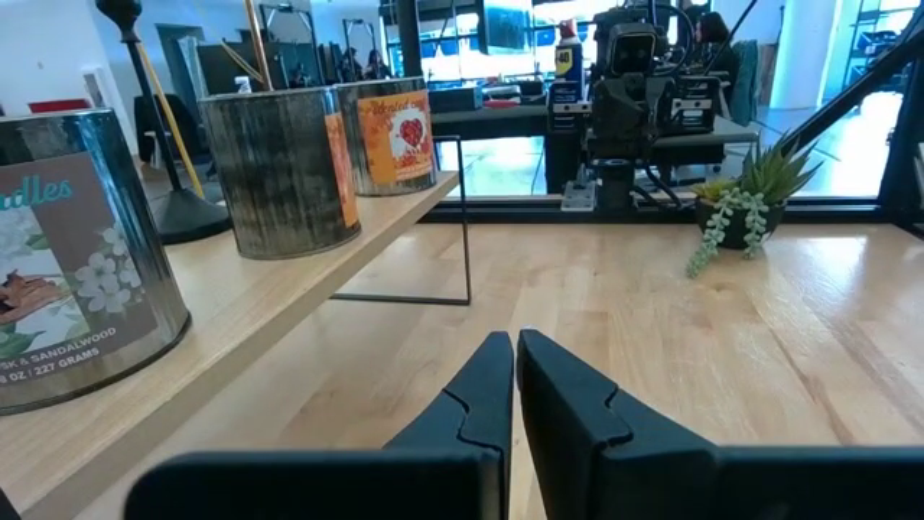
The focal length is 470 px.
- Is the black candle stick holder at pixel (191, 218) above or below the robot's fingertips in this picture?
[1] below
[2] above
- 2
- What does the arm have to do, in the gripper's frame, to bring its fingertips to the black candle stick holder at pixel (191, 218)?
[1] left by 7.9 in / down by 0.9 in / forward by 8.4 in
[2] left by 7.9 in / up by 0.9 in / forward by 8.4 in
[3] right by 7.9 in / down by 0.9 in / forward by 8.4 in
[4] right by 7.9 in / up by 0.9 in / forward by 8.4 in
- 1
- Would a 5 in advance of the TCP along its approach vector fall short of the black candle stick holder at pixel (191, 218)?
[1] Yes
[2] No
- 1
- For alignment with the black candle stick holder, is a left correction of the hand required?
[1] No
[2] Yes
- 2
